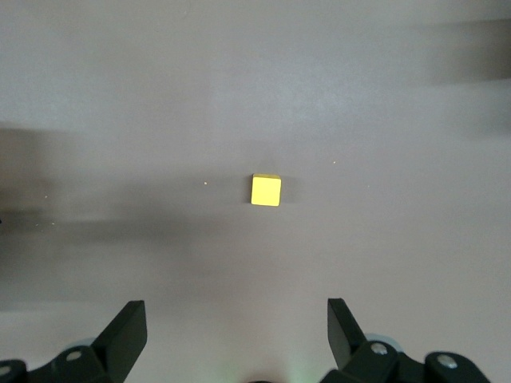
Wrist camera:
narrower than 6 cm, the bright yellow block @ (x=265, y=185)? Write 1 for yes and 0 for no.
1
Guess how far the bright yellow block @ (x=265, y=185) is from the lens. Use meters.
Maybe 0.541 m.
